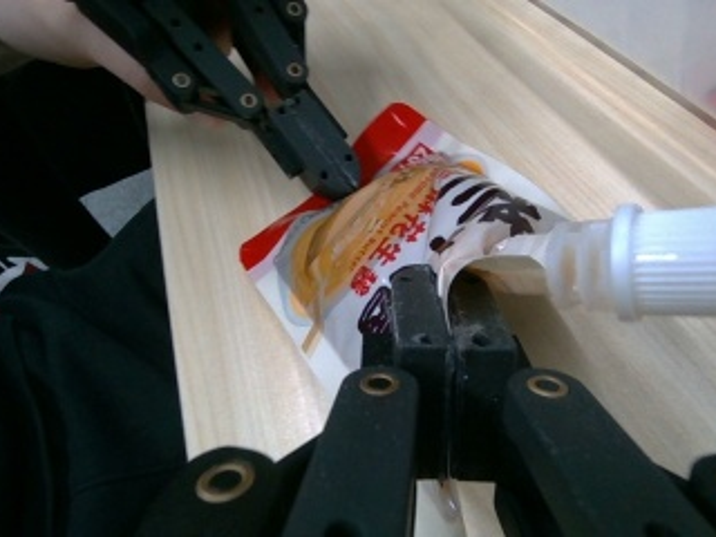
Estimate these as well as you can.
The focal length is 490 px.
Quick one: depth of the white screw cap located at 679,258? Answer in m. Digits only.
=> 0.083
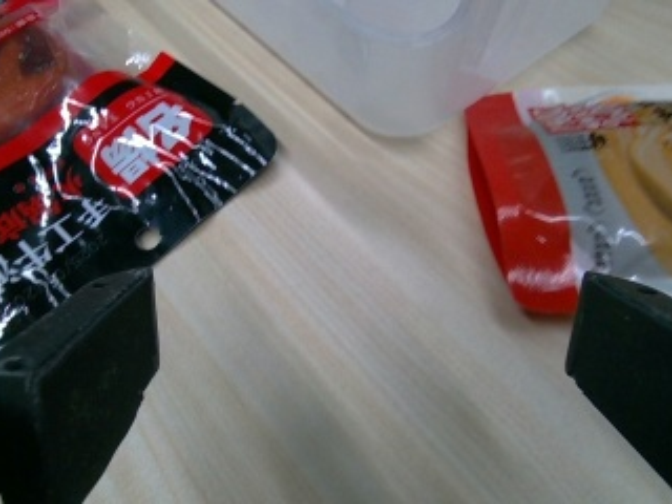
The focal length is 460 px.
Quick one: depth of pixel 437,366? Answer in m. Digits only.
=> 0.134
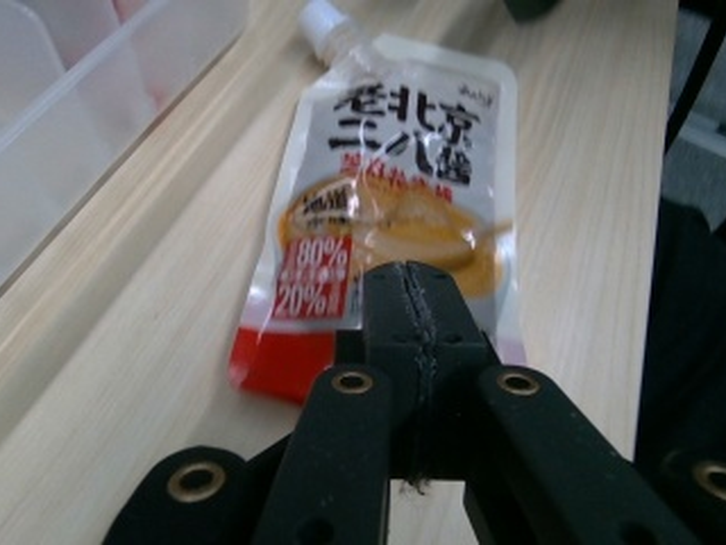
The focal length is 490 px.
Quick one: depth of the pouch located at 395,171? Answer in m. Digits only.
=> 0.176
